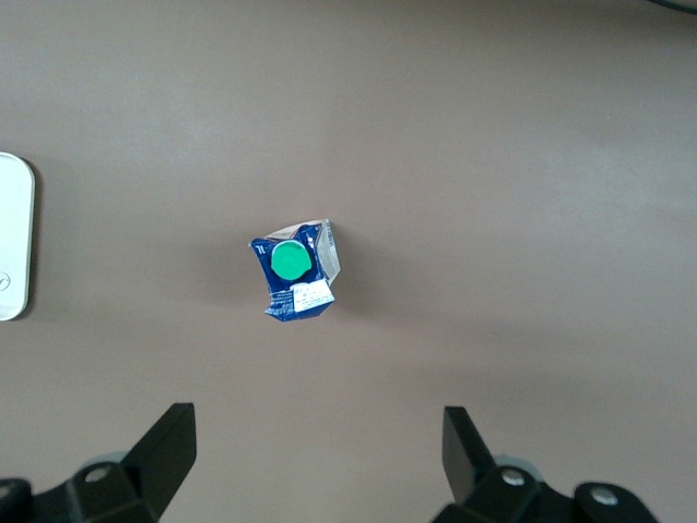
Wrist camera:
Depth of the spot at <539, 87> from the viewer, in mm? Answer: 529
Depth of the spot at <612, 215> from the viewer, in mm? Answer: 550
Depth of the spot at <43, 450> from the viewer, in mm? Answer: 593
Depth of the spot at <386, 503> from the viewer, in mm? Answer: 603
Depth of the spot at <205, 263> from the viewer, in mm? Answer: 558
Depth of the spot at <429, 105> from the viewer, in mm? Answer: 532
